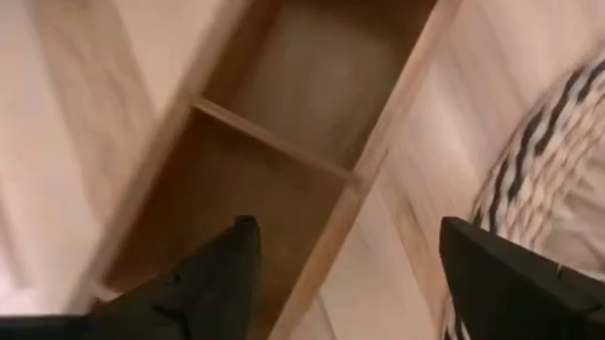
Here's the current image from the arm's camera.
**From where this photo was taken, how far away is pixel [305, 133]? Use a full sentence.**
From the viewpoint of this photo, pixel [305, 133] is 184 millimeters away.

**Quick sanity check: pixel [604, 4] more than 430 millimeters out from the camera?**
No

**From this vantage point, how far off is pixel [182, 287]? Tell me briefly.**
Looking through the camera, pixel [182, 287] is about 68 millimeters away.

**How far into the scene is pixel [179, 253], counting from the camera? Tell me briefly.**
By my estimate, pixel [179, 253] is 186 millimeters from the camera.

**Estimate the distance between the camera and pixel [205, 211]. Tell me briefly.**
Along the camera's viewing axis, pixel [205, 211] is 186 millimeters out.

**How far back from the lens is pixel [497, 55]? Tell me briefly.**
In camera coordinates, pixel [497, 55] has a depth of 177 millimeters.

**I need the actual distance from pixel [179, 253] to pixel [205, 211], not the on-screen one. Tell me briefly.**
The distance separating pixel [179, 253] and pixel [205, 211] is roughly 23 millimeters.

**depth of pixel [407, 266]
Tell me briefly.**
The camera sees pixel [407, 266] at a depth of 178 millimeters.

